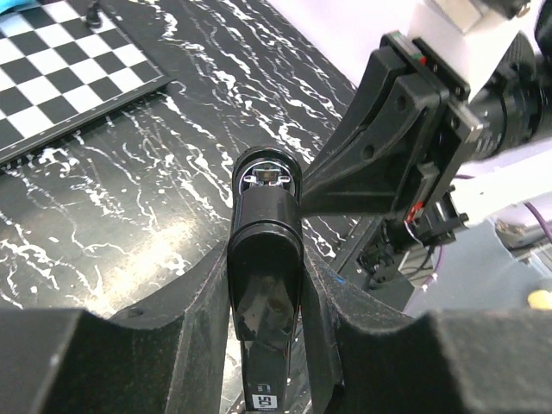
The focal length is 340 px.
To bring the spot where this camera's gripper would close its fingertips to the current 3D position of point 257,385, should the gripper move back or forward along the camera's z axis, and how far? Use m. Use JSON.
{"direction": "forward", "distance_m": 0.020}

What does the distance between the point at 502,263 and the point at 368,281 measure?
0.377m

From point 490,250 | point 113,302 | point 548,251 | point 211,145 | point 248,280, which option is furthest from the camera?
point 548,251

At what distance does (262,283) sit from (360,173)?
0.111 metres

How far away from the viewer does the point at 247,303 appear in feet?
0.438

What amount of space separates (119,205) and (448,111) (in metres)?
0.401

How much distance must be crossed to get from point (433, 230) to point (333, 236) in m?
0.153

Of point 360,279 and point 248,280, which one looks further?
point 360,279

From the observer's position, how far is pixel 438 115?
168 mm

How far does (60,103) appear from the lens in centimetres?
44.2

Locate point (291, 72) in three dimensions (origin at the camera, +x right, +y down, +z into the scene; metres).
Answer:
(0.044, -0.281, 0.687)

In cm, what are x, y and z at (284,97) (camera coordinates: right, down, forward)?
(2.8, -21.7, 64.9)

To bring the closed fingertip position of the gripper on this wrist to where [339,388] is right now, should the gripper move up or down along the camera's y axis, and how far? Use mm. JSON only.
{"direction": "down", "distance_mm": 19}

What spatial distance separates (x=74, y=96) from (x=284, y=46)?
43.6 cm

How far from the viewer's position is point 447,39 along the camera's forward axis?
15.9 cm

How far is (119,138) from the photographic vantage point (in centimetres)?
48.0

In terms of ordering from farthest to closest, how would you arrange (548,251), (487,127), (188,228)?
(548,251), (188,228), (487,127)

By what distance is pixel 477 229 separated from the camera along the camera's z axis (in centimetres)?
73.4

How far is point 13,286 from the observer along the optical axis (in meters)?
0.363

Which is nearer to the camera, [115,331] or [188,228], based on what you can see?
[115,331]

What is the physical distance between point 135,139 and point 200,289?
1.486 feet

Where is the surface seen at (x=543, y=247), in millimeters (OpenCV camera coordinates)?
(602, 82, 733)

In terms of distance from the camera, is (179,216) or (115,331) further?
(179,216)

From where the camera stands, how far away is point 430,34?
0.167 metres

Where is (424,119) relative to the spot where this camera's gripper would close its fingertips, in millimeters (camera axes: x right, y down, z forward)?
(79, -63, 19)

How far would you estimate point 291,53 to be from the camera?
2.332 feet

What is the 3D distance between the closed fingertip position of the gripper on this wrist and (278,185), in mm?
31
